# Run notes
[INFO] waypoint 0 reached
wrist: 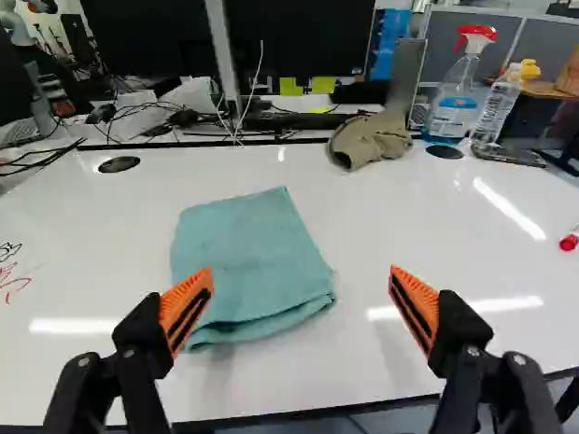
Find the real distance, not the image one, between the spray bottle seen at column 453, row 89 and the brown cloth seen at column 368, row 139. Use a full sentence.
The vector from the spray bottle seen at column 453, row 89 to the brown cloth seen at column 368, row 139 has a length of 0.238 m.
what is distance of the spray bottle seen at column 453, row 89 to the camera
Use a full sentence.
In camera coordinates, the spray bottle seen at column 453, row 89 has a depth of 0.538 m.
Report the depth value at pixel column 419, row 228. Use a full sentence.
The range from the camera to pixel column 419, row 228 is 0.348 m.
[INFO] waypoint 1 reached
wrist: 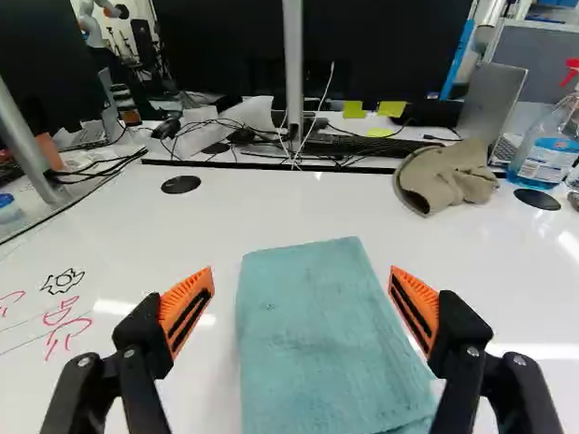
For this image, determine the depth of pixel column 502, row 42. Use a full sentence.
Seen from the camera, pixel column 502, row 42 lies at a depth of 1.473 m.
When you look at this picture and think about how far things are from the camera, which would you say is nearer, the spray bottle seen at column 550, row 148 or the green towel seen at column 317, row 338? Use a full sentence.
For the spray bottle seen at column 550, row 148 versus the green towel seen at column 317, row 338, closer to the camera is the green towel.
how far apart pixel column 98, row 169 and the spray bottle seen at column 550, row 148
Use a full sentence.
The distance of pixel column 98, row 169 from the spray bottle seen at column 550, row 148 is about 1.183 m.
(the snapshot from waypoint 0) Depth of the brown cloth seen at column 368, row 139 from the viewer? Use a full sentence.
Along the camera's viewing axis, the brown cloth seen at column 368, row 139 is 0.561 m out.
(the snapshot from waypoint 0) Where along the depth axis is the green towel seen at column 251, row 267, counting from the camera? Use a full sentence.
The green towel seen at column 251, row 267 is at a depth of 0.279 m.
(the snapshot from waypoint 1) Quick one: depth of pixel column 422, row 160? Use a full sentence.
Looking through the camera, pixel column 422, row 160 is about 0.565 m away.
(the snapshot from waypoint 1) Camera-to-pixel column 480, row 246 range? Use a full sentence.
Relative to the camera, pixel column 480, row 246 sits at a depth of 0.361 m.
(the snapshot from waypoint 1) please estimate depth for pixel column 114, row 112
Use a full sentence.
From the lens, pixel column 114, row 112 is about 0.858 m away.
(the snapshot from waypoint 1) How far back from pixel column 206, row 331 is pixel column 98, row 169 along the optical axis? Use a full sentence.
Along the depth axis, pixel column 98, row 169 lies beyond pixel column 206, row 331 by 0.445 m.
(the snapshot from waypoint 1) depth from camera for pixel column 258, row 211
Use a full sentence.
Pixel column 258, row 211 appears at a camera distance of 0.458 m.
